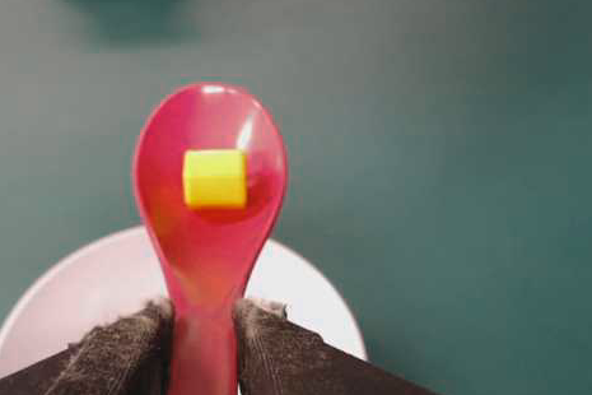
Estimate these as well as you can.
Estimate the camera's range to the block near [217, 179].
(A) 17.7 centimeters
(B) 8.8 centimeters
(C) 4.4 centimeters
(A) 17.7 centimeters
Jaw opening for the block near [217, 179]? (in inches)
0.5 inches
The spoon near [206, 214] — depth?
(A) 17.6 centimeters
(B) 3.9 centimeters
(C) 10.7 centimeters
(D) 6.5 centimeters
(A) 17.6 centimeters
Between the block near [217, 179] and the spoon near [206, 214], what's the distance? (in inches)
0.3 inches
